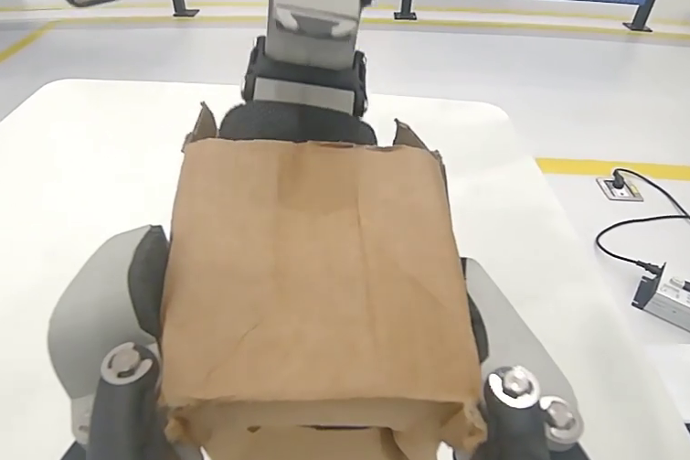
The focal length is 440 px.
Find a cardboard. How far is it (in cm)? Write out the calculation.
Location: (318, 341)
Opposite edges: (164, 294), (465, 294)
Apparent size = 465 − 164 = 301 px
Real size ≈ 6.8 cm
Distance from the camera = focal length × real size ÷ apparent size = 440 × 6.8 ÷ 301 = 9.9 cm
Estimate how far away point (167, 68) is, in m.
2.157
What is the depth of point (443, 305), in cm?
9.8
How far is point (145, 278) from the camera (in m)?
0.097
